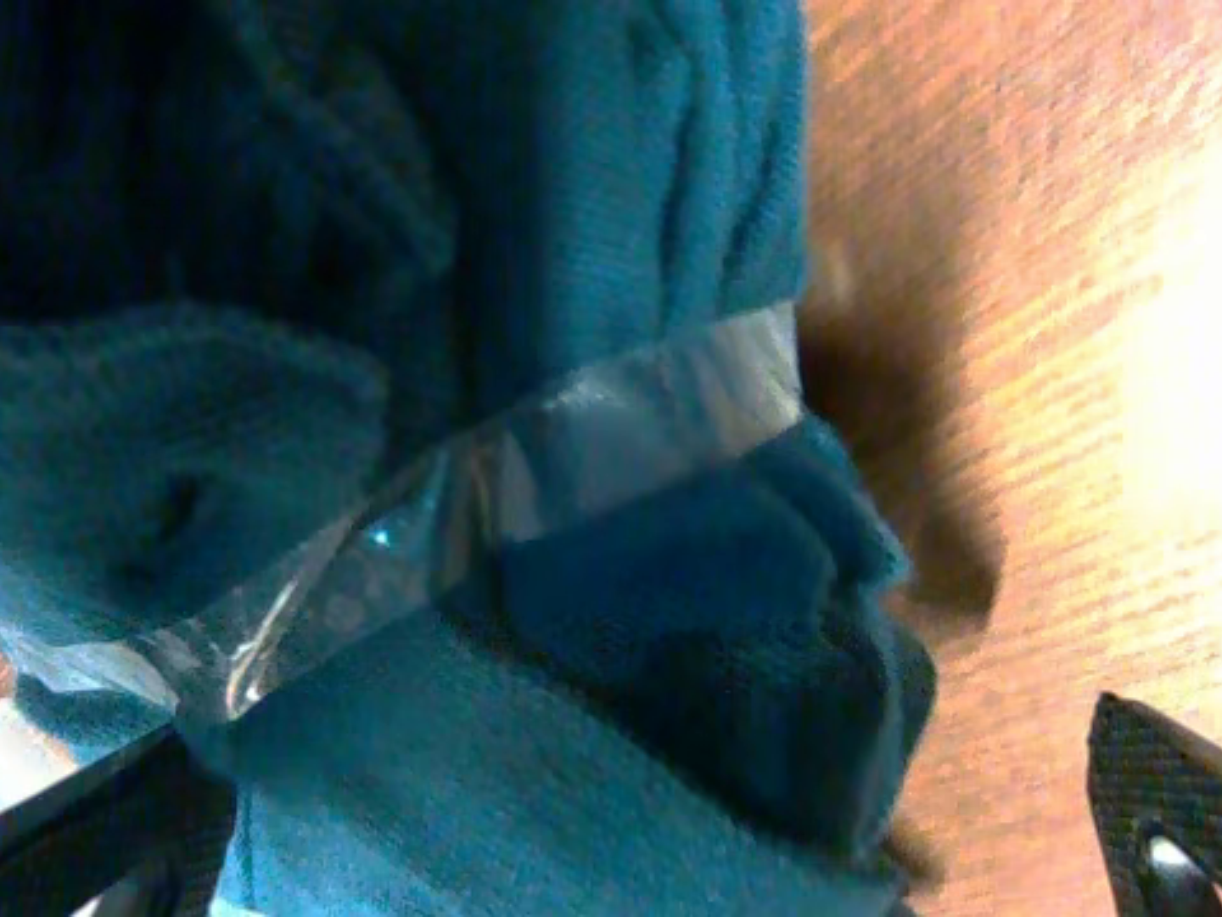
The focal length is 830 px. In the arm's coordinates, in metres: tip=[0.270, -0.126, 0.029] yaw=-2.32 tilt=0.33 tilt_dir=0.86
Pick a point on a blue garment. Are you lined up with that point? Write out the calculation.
Blue garment: pixel (586, 734)
Where the gripper would land: (624, 758)
Offset right in the picture ≈ -0.003 m
Offset up in the picture ≈ 0.009 m
Picture right, in the arm's axes = (cos(yaw), sin(yaw)) = (cos(-2.32), sin(-2.32)) = (-0.681, -0.732)
Picture up, in the arm's axes = (-sin(yaw), cos(yaw)) = (0.732, -0.681)
Move = offset right * picture right + offset up * picture up = -0.003 * (-0.681, -0.732) + 0.009 * (0.732, -0.681) = (0.009, -0.004) m
New position = tip + move = (0.270, -0.126) + (0.009, -0.004) = (0.279, -0.130) m
Length of the move = sqrt(0.009^2 + (-0.004)^2) = 0.010 m
Lined up (within 0.02 m)? 0.010 < 0.02, so yes
